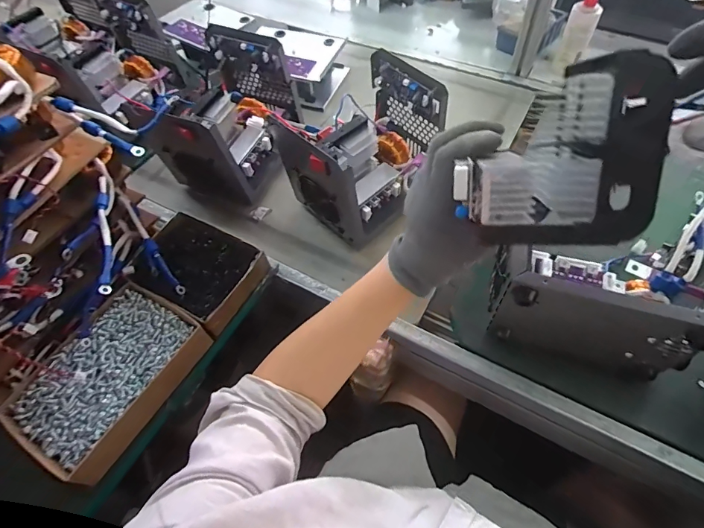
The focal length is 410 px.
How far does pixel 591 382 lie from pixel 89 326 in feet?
2.105

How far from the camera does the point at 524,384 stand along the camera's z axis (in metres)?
0.521

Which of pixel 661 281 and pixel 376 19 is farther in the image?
pixel 376 19

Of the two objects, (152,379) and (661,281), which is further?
(152,379)

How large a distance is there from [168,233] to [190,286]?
0.328 feet

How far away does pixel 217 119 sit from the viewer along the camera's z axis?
680mm

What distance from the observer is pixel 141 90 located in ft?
2.639

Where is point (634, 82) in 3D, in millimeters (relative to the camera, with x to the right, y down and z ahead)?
(164, -105, 231)

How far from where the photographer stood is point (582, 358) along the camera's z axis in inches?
20.17

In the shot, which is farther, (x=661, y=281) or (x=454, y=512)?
(x=661, y=281)

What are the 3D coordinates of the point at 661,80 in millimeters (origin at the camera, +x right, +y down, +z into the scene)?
(177, -105, 227)

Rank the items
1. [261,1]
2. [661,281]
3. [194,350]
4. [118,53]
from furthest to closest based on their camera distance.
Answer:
[261,1] → [118,53] → [194,350] → [661,281]

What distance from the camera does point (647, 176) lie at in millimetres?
248

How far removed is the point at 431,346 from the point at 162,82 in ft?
2.443

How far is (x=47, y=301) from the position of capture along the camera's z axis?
0.532 meters

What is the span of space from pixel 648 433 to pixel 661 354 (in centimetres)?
9.0

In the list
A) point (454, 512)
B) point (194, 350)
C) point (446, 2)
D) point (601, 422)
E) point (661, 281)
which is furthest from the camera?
point (446, 2)

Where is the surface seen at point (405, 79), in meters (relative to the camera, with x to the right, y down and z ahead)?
(0.077, -0.266, 0.583)

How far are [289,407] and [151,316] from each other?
0.927 feet

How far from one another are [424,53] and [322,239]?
1.854ft

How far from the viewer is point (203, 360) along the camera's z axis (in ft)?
1.913

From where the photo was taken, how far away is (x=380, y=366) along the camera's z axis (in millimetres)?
585

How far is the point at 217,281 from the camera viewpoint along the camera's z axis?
607mm
